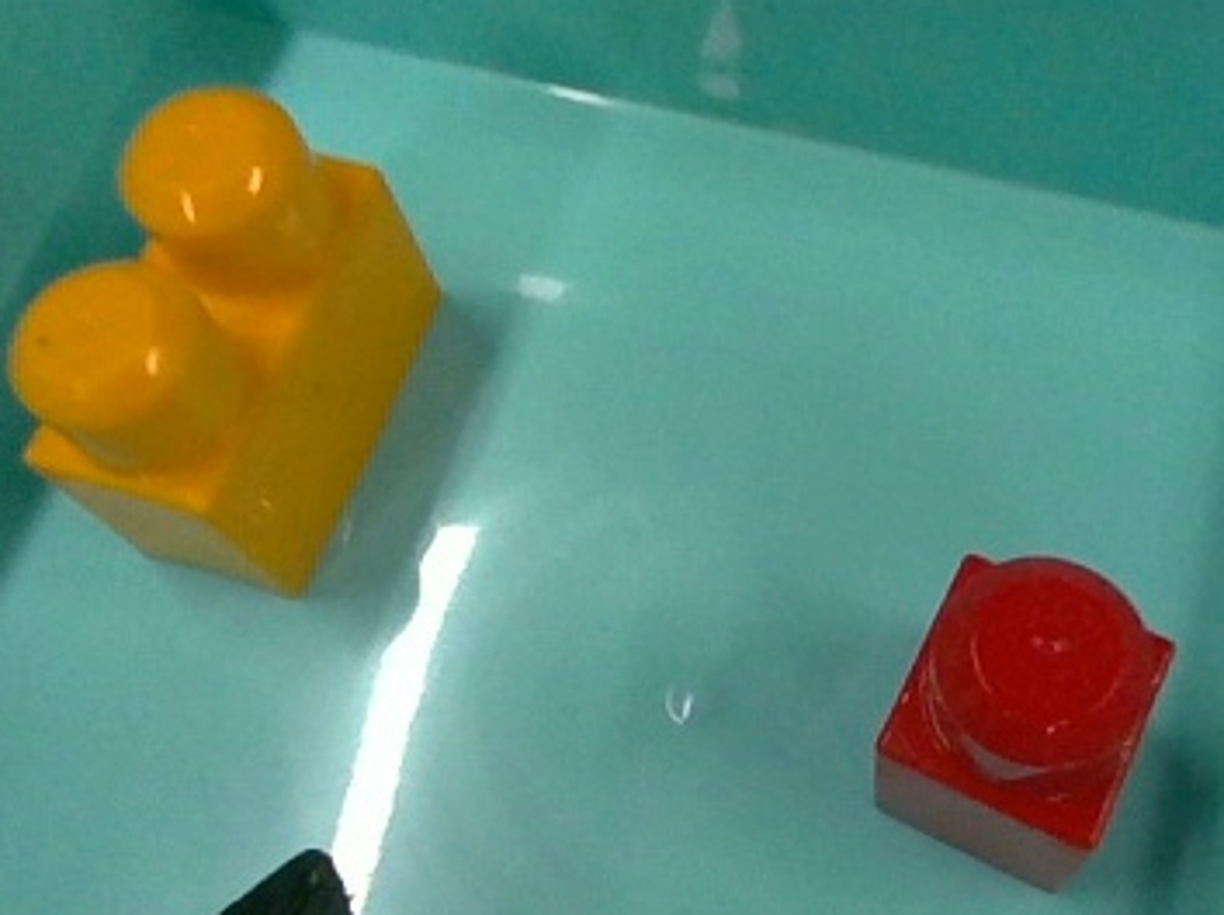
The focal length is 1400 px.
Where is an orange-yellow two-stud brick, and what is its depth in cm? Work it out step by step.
Location: (227, 372)
Opposite edges: (119, 527), (338, 161)
Apparent size = sqrt((338 - 119)^2 + (527 - 161)^2) = 427 px
Actual size: about 6.5 cm
Distance = focal length * actual size / apparent size = 1400 * 6.5 / 427 = 21.3 cm
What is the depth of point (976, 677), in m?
0.17
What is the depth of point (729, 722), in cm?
22.2
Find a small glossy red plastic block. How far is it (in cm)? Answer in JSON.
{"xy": [1028, 715], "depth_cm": 16.2}
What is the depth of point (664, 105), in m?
0.26
